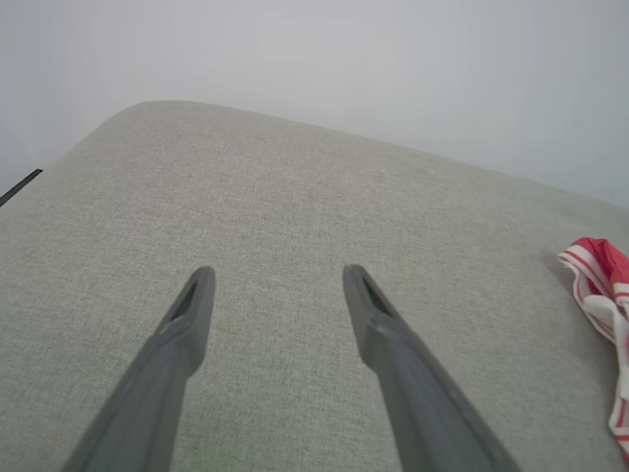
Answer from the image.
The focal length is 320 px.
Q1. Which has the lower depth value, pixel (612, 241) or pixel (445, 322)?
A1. pixel (445, 322)

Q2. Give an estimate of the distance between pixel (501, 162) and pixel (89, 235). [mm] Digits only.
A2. 720

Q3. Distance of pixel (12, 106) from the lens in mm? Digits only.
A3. 623

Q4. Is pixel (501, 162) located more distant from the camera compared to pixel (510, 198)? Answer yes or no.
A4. yes

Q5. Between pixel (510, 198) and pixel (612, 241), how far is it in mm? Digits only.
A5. 115

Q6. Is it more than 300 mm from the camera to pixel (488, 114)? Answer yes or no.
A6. yes

